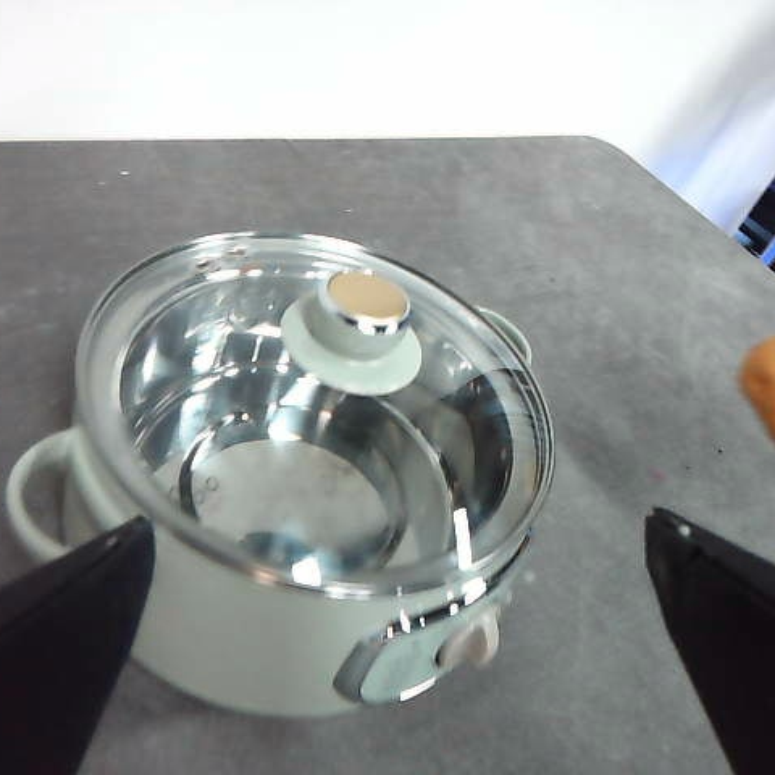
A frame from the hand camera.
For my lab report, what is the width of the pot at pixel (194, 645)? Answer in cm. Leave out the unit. 22.7
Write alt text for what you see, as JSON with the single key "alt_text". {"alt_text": "A pale green pot with a clear glass lid on a dark grey table, seen between two black gripper fingers."}
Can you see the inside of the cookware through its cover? Yes, the shiny metal interior is visible through the clear cover.
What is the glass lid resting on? On the pale green pot
